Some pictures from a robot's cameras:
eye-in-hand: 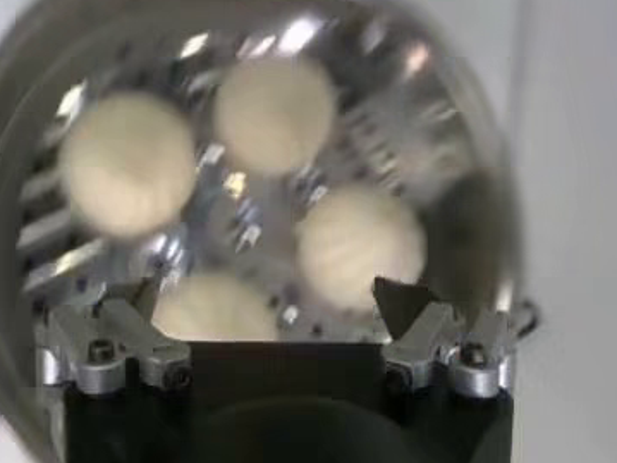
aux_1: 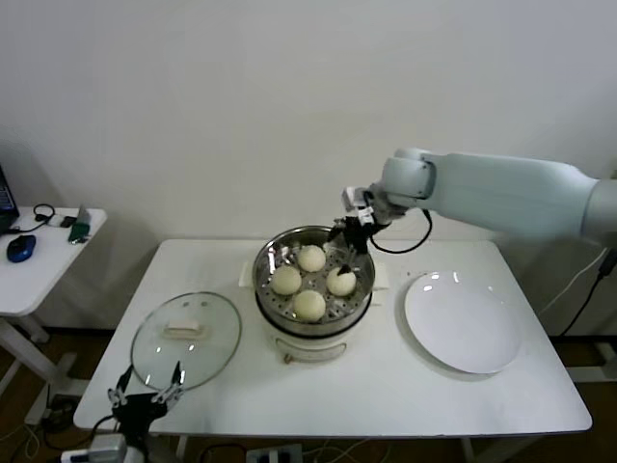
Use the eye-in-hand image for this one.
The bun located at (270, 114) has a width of 2.8 in.
